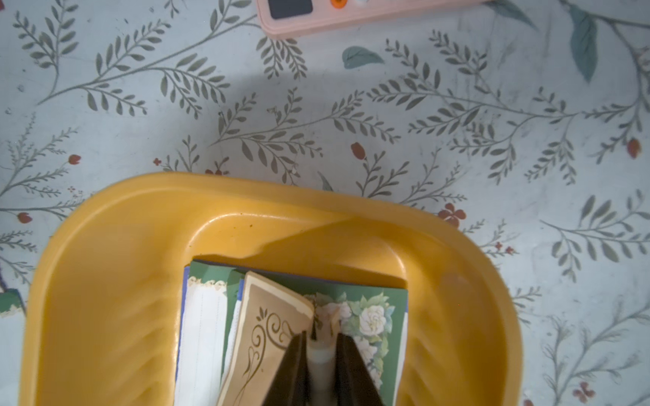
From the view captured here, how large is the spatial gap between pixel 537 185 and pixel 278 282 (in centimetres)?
15.6

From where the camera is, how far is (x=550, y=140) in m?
0.146

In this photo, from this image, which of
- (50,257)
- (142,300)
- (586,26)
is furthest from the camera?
(586,26)

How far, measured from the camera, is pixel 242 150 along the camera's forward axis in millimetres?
147

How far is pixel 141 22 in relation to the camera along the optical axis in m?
0.144

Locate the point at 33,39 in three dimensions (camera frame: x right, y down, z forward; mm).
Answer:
(-165, -86, 144)

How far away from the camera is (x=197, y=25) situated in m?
0.144

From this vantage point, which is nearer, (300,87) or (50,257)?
(50,257)

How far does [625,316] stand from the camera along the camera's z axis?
152 mm

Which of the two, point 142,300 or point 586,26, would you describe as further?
point 586,26

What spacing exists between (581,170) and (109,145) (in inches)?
10.76

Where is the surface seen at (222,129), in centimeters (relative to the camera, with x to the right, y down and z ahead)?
(-5.9, -3.9, 14.7)

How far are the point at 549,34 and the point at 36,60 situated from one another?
0.290 m

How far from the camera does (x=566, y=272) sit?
0.494 ft

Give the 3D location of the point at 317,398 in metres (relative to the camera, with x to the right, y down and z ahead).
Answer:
(-0.002, 0.053, 0.074)

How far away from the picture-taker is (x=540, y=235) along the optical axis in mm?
149

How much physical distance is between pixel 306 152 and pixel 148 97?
94mm

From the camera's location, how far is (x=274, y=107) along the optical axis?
14.6 cm

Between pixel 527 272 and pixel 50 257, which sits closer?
pixel 50 257

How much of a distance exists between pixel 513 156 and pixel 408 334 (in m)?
0.111

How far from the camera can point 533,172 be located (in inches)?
5.80

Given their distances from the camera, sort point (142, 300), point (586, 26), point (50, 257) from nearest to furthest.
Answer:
point (50, 257) → point (142, 300) → point (586, 26)

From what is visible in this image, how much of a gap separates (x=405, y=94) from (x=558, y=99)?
8.7 centimetres
